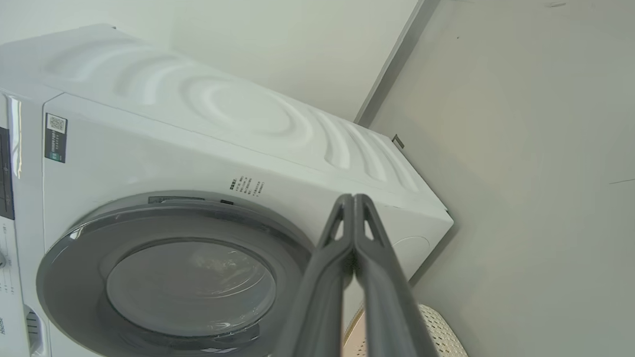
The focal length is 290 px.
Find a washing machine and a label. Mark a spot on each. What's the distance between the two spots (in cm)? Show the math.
Washing machine: pixel (158, 174), depth ≈ 42.3 cm
Label: pixel (245, 184), depth ≈ 45.9 cm
Difference in the image plane ≈ 11.7 cm
Depth difference = 45.9 - 42.3 = 3.6 cm
Distance = sqrt(difference in the image plane^2 + depth difference^2) = sqrt(11.7^2 + 3.6^2) = 12.2 cm
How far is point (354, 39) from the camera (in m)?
0.963
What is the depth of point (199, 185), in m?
0.444
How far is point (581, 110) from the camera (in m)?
0.488
